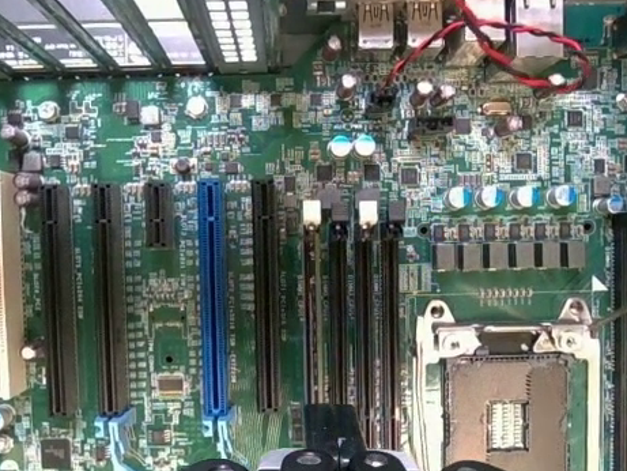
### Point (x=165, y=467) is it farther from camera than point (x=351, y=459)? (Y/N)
Y

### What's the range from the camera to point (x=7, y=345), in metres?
That's 0.193 m.

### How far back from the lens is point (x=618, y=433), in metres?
0.217 m, roughly.

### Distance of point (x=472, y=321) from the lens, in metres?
Its depth is about 0.216 m.

